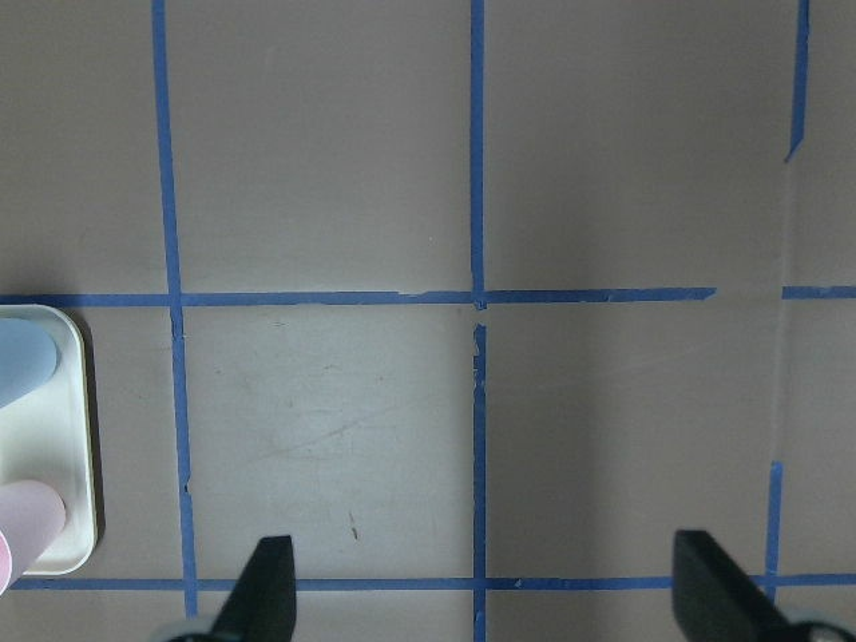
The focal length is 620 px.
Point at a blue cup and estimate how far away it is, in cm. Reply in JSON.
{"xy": [20, 363], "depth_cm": 44.3}
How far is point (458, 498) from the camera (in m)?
0.509
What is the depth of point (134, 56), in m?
0.472
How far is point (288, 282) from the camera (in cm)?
49.0
